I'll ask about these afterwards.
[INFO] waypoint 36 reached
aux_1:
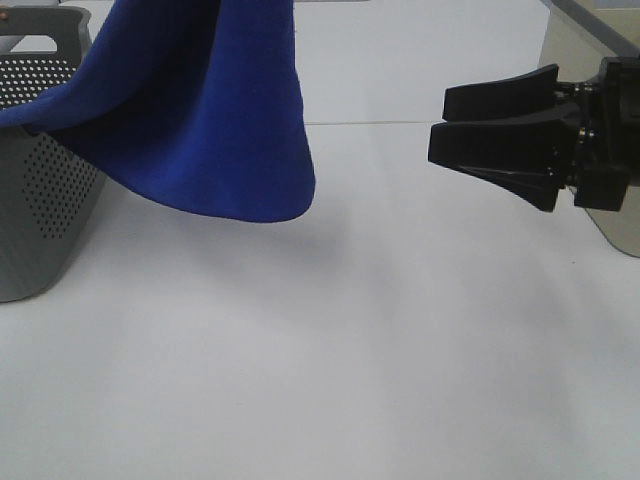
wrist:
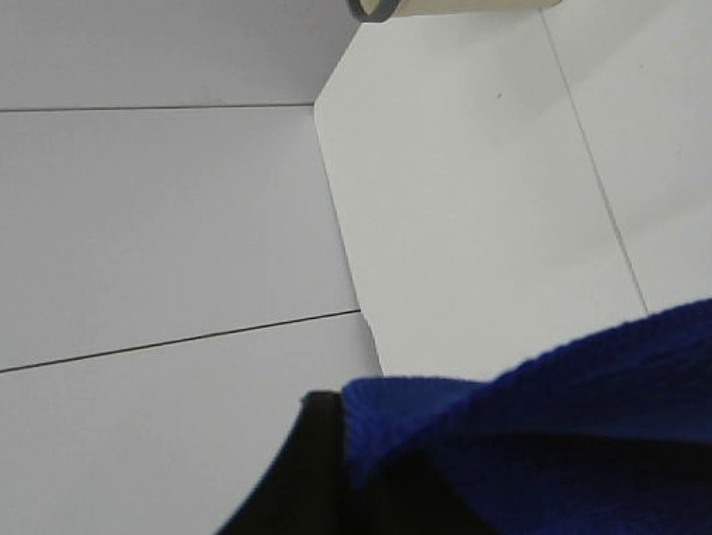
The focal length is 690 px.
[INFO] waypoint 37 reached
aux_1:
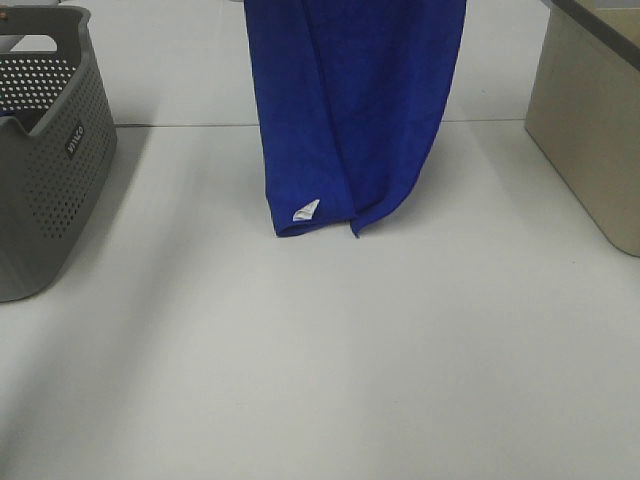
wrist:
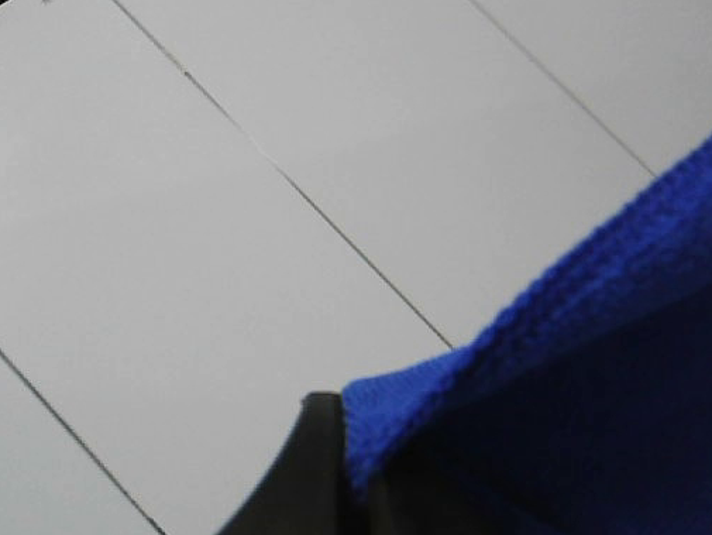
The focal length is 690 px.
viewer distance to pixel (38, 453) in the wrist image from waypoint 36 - 0.94 m
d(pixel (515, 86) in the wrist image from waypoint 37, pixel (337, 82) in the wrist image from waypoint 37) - 0.26 m
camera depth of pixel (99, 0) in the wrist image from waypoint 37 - 0.87 m
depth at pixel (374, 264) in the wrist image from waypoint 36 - 1.13 m
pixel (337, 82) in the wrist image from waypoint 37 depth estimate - 0.92 m
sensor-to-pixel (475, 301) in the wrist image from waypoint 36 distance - 0.89 m
